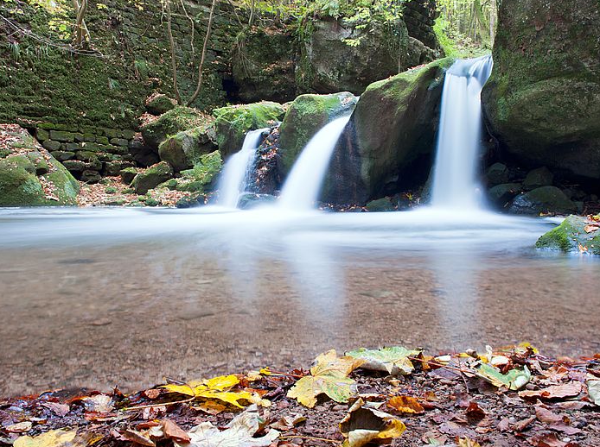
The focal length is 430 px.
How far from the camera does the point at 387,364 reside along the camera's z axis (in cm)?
142

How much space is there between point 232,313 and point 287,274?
1.09 metres

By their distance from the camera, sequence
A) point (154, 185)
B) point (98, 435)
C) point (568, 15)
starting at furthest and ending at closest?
point (154, 185) → point (568, 15) → point (98, 435)

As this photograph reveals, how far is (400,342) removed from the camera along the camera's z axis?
5.81 feet

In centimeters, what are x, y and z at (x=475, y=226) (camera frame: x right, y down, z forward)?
(274, 5, 671)

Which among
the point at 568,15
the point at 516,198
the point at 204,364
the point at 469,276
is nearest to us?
the point at 204,364

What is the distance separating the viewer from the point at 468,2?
2081 cm

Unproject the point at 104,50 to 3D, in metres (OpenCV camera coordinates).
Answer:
(-6.47, -5.72, 14.55)

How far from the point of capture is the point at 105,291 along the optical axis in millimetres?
2679

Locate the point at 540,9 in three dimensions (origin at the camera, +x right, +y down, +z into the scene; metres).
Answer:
(3.67, -3.27, 6.61)

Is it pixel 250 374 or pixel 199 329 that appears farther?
pixel 199 329

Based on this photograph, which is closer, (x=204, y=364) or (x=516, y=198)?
(x=204, y=364)

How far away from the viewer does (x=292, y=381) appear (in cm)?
136

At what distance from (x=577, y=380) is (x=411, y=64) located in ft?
51.1

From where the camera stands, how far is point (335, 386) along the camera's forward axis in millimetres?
1251

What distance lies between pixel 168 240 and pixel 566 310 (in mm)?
4491

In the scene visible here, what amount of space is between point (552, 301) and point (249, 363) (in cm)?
180

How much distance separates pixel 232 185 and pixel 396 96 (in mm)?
4850

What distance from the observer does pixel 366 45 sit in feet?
47.4

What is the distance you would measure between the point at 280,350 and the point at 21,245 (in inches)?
172

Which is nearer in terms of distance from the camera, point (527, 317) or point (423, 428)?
point (423, 428)

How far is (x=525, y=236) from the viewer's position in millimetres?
5496

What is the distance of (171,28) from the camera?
1595 cm
